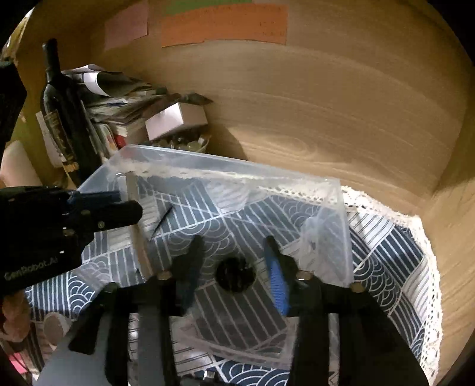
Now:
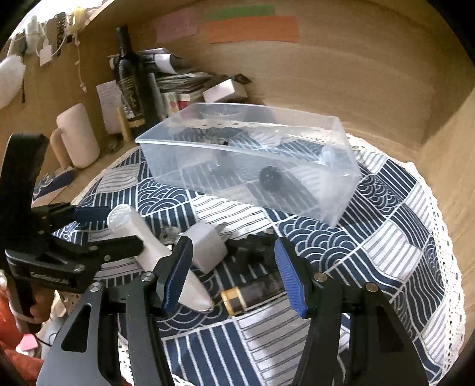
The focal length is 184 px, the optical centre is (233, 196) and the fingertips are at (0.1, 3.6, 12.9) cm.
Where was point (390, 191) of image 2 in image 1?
[389, 282]
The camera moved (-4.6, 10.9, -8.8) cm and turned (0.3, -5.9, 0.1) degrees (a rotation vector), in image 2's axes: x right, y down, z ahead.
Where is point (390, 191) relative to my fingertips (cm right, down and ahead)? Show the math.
Same point in image 1: (389, 282)
Lens distortion: too large to triangulate
Depth by eye ≈ 20.7 cm
Right of the camera ≈ 24.6 cm
Down from the camera ≈ -0.8 cm
Offset = (right, down, depth) − fingertips = (24.6, -0.8, 20.7) − (0.1, 3.6, 12.9) = (24.5, -4.4, 7.8) cm
Between the fingers? no
